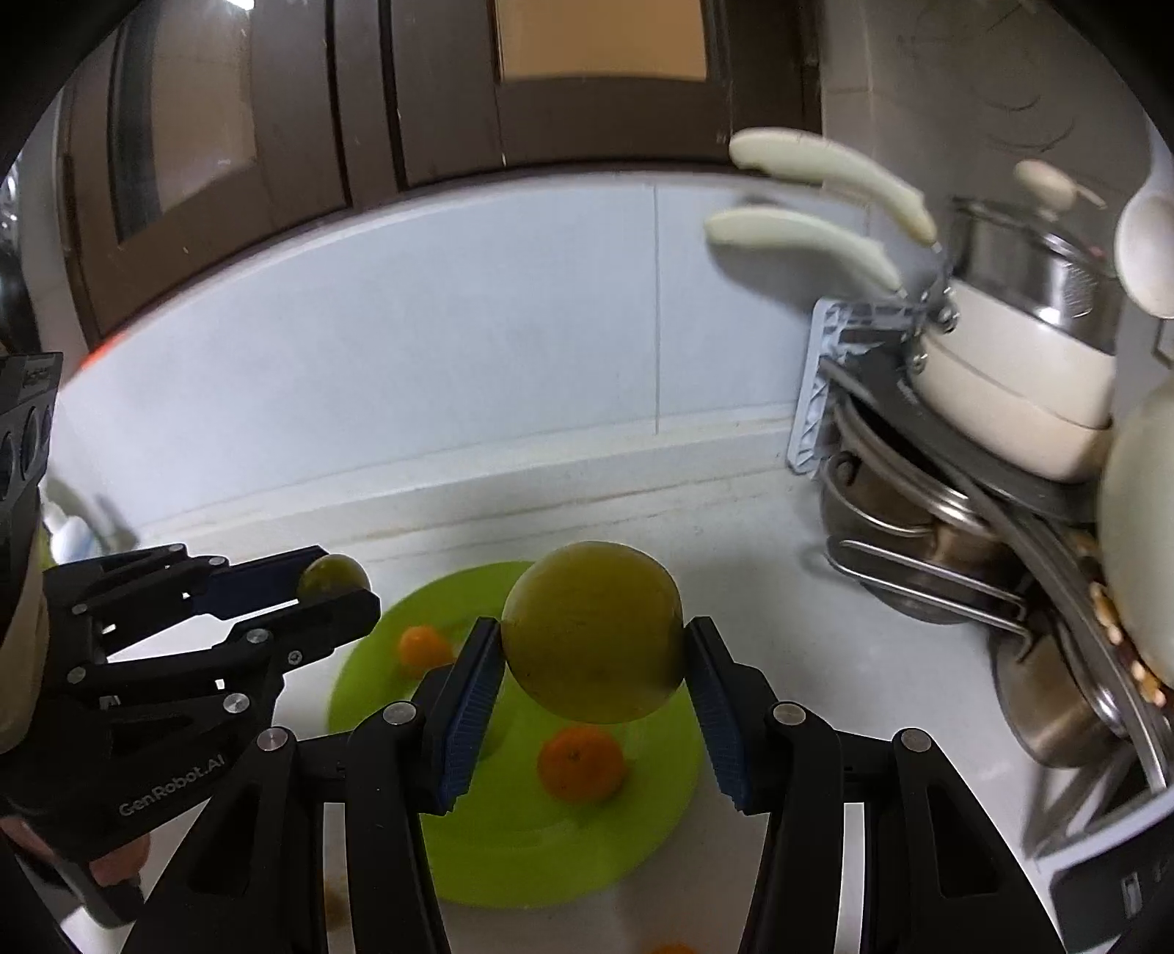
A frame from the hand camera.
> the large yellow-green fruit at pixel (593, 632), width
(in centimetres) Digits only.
4.4
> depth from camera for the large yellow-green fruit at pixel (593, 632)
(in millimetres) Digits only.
97
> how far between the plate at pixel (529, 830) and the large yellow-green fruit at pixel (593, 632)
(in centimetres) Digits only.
16.8
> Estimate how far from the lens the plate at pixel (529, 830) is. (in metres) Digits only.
0.186
